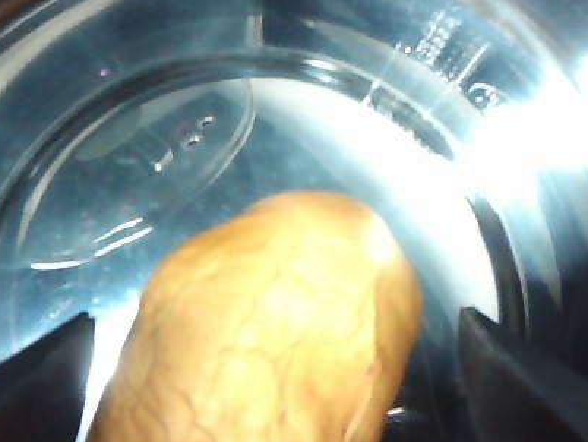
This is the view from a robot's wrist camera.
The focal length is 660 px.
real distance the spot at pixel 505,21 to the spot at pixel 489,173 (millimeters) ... 39
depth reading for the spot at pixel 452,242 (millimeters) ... 168
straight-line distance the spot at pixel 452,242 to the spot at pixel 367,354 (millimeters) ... 72
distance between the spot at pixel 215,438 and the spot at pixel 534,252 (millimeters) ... 95
